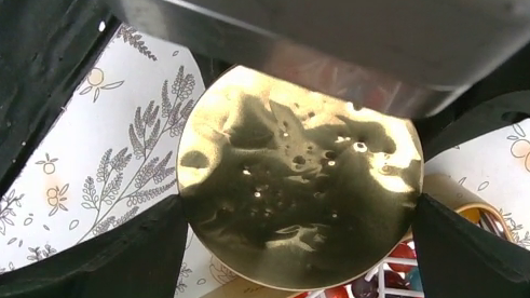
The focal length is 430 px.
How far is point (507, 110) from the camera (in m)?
0.12
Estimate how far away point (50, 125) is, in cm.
20.8
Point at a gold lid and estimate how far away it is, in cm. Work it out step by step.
Position in the image: (300, 183)
Opposite edges: (179, 151), (408, 226)
Size in the image = √((408 − 179)² + (226 − 151)²) = 241 px
Real size ≈ 7.9 cm
Depth = focal length × real size / size in the image = 430 × 7.9 / 241 = 14.1 cm
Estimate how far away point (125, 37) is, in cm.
19.9
